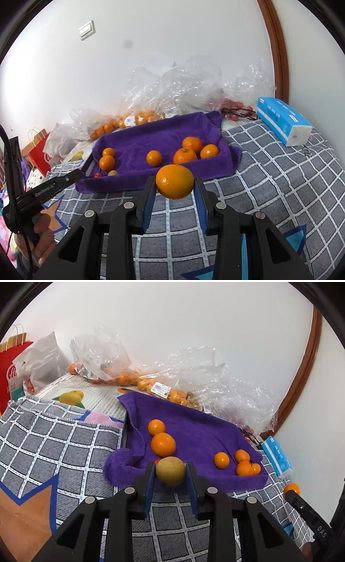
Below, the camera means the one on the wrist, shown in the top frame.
In this image, the depth of the spot at x=246, y=60 is roughly 0.399 m.
Ranking the blue tissue pack seen at x=282, y=121 and the large orange seen at x=175, y=181 by depth, the farther comes out as the blue tissue pack.
From the lens, the grey checked blanket seen at x=269, y=172 is about 0.179 m away.
